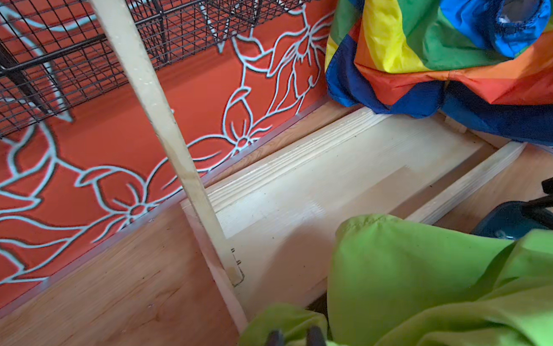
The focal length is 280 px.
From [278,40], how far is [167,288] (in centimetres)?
43.5

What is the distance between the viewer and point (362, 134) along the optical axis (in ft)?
1.87

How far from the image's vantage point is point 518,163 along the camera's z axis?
49.6cm

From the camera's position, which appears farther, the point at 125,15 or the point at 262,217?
the point at 262,217

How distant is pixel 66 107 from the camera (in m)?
0.35

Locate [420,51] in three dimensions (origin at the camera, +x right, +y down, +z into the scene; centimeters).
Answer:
(21.7, -16.9, 41.7)

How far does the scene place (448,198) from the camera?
411 mm

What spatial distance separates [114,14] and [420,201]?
463 millimetres

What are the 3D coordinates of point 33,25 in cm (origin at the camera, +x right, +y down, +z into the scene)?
(-25.3, -14.3, 31.7)

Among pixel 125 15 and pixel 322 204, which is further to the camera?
pixel 322 204

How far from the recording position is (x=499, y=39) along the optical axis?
34.6 cm

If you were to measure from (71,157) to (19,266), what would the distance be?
0.17 metres

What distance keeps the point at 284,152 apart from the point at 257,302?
0.24 metres

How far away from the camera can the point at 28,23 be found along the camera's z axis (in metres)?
0.32

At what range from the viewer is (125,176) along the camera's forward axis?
18.57 inches

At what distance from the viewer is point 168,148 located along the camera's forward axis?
8.91 inches

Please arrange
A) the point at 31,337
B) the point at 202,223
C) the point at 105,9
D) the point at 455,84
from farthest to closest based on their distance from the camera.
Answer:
1. the point at 455,84
2. the point at 31,337
3. the point at 202,223
4. the point at 105,9

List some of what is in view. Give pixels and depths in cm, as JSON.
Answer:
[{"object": "rainbow shorts", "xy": [454, 23], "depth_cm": 37.3}]
